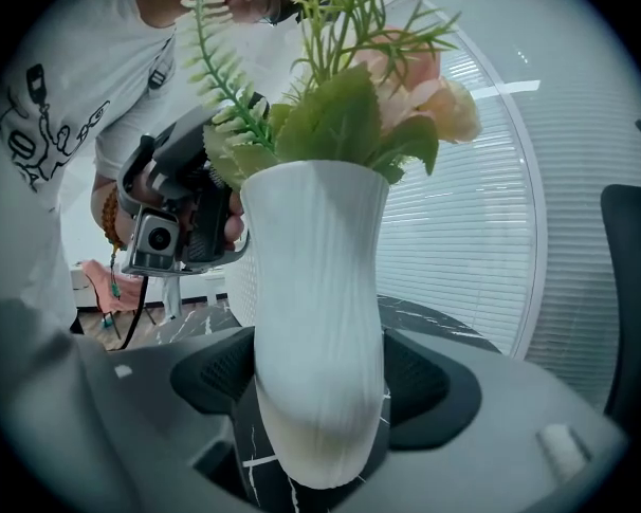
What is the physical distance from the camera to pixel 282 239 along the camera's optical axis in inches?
2.66

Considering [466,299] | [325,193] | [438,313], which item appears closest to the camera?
[325,193]

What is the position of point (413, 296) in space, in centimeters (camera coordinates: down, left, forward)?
(15.3, -35.0, 54.6)

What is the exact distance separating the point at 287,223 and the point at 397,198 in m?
0.605

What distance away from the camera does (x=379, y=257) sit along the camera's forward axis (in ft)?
2.123

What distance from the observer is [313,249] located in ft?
0.216

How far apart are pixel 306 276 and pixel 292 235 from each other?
0.018 m

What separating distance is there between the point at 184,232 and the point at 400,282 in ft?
2.134

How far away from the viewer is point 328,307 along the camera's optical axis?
0.066 metres

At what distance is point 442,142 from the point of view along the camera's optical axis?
37.5cm

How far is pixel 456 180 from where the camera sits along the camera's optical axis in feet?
1.228

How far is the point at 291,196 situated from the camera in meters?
0.063

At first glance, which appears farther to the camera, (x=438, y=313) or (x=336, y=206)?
(x=438, y=313)

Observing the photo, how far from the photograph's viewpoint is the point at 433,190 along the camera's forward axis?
1.445 feet

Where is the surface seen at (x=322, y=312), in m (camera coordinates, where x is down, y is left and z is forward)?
(0.024, -0.001, 0.065)

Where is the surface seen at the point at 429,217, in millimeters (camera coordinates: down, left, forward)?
(-131, -366, 466)

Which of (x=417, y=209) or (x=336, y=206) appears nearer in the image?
(x=336, y=206)

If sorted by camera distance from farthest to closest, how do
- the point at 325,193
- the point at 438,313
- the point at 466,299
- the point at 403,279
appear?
the point at 403,279 > the point at 438,313 > the point at 466,299 > the point at 325,193

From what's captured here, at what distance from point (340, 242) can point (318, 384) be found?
2.56 inches

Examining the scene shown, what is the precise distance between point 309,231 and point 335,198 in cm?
1.8

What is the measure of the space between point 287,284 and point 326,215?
0.033m

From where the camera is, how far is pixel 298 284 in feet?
0.217

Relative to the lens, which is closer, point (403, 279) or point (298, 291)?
point (298, 291)
